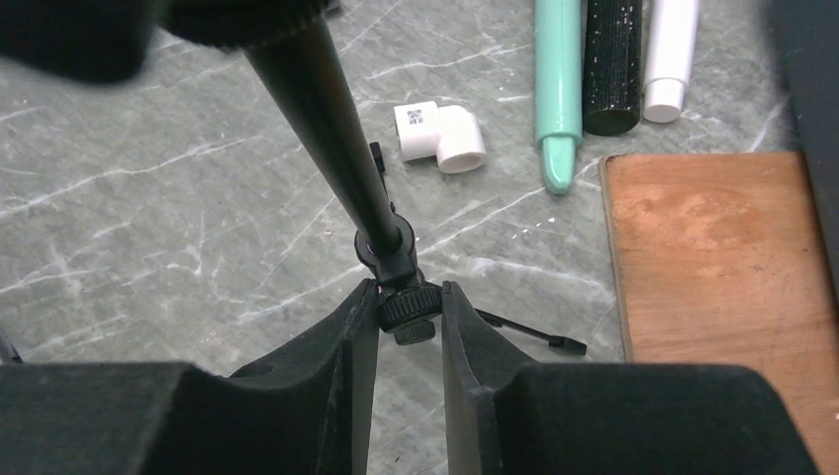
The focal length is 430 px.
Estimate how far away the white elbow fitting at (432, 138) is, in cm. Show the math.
Physical span ~ 5.5 cm
Edges: (399, 143), (480, 131)
Span in pixels = sqrt((480 - 399)**2 + (143 - 131)**2) = 82 px
Depth = focal length * physical span / span in pixels = 430 * 5.5 / 82 = 28.8 cm
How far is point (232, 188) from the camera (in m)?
0.310
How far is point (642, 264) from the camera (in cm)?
28.1
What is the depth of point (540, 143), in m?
0.303
